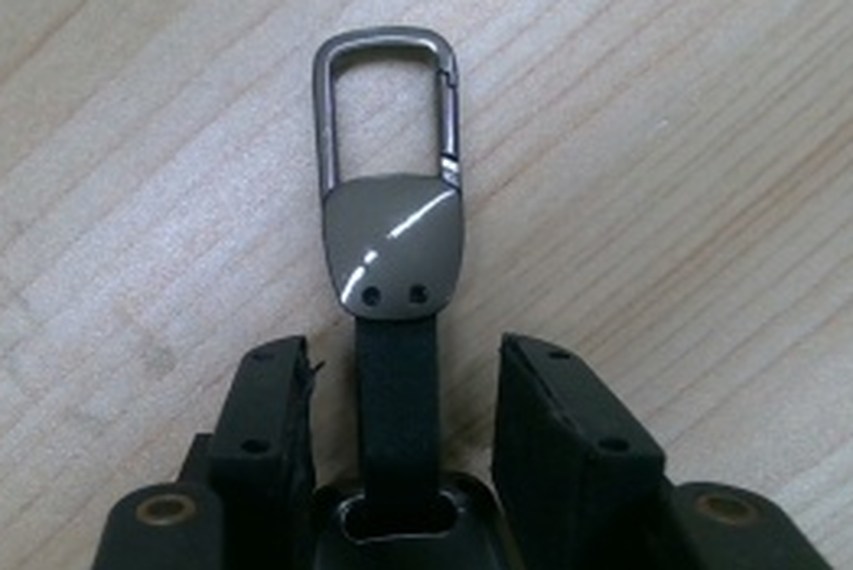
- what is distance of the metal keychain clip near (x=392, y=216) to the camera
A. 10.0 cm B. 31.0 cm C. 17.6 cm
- A.
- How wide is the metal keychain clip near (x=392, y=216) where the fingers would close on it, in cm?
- 2.1 cm
